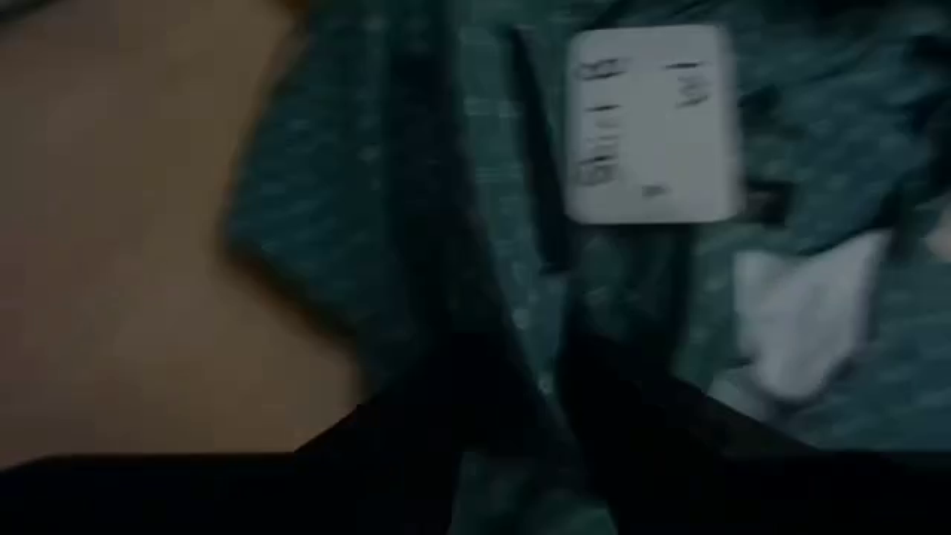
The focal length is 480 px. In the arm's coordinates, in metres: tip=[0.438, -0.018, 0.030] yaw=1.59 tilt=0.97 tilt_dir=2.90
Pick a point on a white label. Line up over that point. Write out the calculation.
White label: pixel (653, 127)
Going straight down, the gripper lands at: (523, 356)
Gap right in the image ~ 0.016 m
Gap up in the image ~ 0.041 m
Image right, in the arm's axes = (cos(yaw), sin(yaw)) = (cos(1.59), sin(1.59)) = (-0.019, 1.000)
Image up, in the arm's axes = (-sin(yaw), cos(yaw)) = (-1.000, -0.019)
Move = gap right * image right + gap up * image up = 0.016 * (-0.019, 1.000) + 0.041 * (-1.000, -0.019) = (-0.041, 0.015) m
Goal = tip + move = (0.438, -0.018) + (-0.041, 0.015) = (0.397, -0.003) m
Distance to move = sqrt((-0.041)**2 + 0.015**2) = 0.044 m
Already lined up (within 0.02 m)? 0.044 >= 0.02, so no
